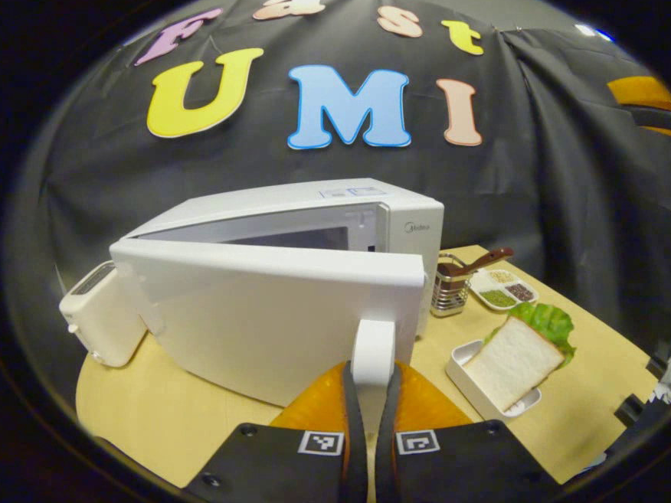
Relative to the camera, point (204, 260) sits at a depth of 151mm.
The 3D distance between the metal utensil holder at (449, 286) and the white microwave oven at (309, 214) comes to 302mm.
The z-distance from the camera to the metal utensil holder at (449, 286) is 417mm.
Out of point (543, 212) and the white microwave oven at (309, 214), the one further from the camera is point (543, 212).
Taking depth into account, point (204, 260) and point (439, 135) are 792mm apart.
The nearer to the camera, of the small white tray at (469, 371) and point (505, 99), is the small white tray at (469, 371).
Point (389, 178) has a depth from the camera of 690mm.
